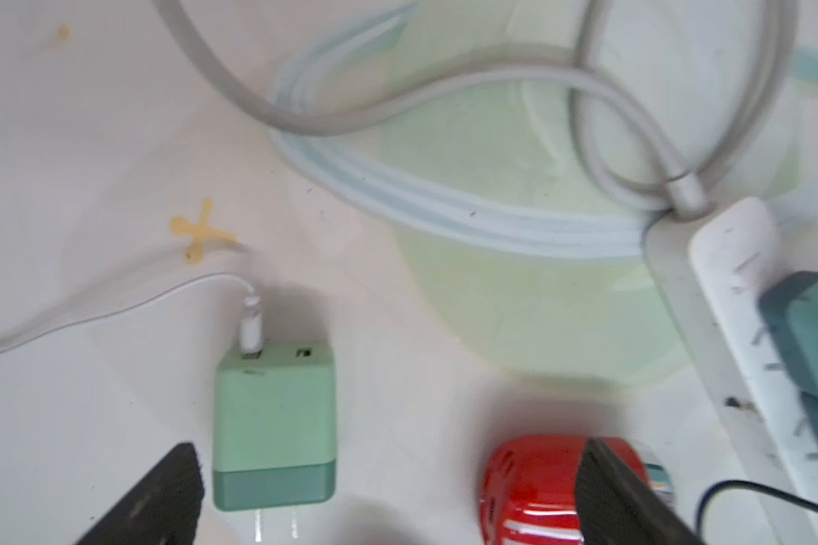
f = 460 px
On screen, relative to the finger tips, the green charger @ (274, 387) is higher.
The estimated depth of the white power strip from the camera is 17.9 cm.
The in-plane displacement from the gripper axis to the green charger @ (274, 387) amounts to 4.0 cm left and 3.0 cm down.
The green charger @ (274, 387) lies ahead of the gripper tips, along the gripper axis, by 4.9 cm.
